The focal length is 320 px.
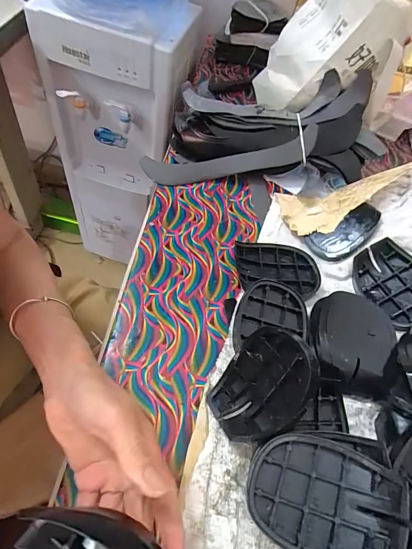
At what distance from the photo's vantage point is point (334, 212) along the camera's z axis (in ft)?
1.636

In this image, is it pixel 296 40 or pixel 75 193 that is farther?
pixel 75 193

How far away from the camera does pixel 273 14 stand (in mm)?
790

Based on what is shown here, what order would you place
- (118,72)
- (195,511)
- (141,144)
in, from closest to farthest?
(195,511), (118,72), (141,144)

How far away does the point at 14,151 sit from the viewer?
103.8 centimetres

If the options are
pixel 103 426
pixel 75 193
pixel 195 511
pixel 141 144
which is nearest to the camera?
pixel 103 426

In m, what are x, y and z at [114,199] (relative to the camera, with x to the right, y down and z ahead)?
(-0.270, -0.219, 0.954)

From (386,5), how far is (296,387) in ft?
1.983

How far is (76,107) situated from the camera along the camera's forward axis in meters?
0.711

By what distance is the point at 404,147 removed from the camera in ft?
2.498

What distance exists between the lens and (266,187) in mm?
569

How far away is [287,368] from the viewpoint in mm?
313

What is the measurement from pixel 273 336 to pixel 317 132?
1.327ft

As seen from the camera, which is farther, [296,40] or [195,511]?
[296,40]

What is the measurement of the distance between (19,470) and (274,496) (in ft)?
1.054

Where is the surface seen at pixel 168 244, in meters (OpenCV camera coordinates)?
(-0.054, -0.044, 0.472)

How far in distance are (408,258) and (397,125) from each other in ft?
1.315

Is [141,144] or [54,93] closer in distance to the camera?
[54,93]

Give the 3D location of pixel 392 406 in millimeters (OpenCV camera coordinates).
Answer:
(202, 143, 352)

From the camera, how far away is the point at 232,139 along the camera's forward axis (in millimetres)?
545

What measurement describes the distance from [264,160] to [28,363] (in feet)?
1.532

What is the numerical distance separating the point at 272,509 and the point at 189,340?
18.6 cm

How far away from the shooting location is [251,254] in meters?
0.470
